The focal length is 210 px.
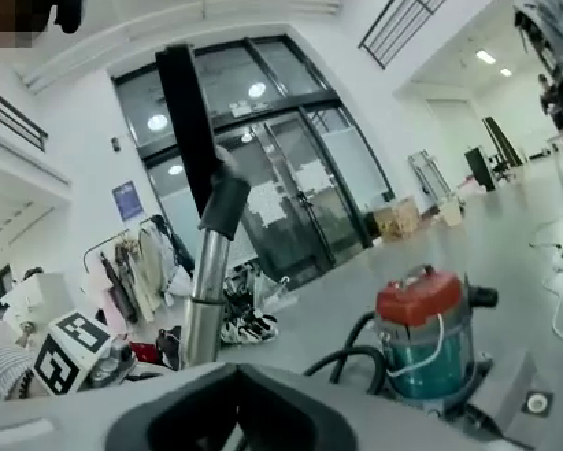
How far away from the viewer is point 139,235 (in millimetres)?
1774

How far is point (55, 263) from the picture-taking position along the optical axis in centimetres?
164.6

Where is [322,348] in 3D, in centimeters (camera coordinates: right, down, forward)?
(28.7, 76.5, 117.6)

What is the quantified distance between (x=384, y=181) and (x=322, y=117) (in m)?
1.565

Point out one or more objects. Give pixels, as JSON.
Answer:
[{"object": "wand", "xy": [200, 291]}]

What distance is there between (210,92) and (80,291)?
142.07 inches

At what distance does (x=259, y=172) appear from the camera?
119.15 inches

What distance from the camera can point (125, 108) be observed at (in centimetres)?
264.3

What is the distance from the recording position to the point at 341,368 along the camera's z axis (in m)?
0.887

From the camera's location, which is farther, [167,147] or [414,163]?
[414,163]

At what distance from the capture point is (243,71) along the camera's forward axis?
3.437 m

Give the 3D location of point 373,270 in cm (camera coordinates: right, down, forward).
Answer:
(103.6, 47.6, 224.6)

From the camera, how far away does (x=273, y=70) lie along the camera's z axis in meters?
3.644

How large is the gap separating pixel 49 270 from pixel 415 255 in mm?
4418

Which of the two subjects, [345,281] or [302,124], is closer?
[345,281]

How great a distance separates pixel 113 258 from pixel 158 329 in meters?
0.930

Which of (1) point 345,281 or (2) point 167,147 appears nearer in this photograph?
(1) point 345,281

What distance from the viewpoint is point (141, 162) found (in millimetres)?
2341
